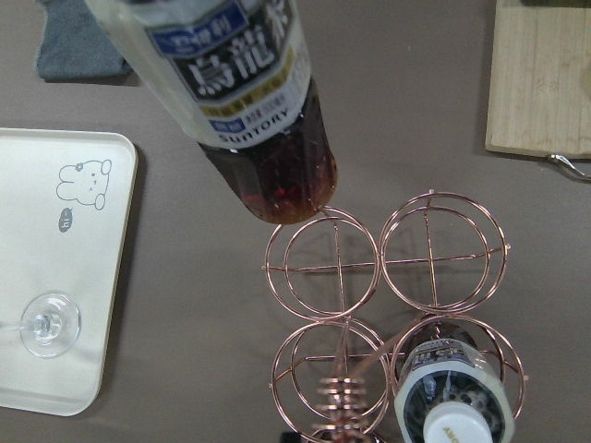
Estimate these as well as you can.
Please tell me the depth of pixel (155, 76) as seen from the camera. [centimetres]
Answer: ~15.1 centimetres.
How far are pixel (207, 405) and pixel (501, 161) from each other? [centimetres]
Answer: ~39.2 centimetres.
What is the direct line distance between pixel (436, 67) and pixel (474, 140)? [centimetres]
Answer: ~9.3 centimetres.
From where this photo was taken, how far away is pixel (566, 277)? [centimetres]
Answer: ~41.7 centimetres.
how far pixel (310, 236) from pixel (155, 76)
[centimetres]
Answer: ~31.7 centimetres.
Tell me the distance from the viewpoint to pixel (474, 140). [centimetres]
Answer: ~45.3 centimetres.
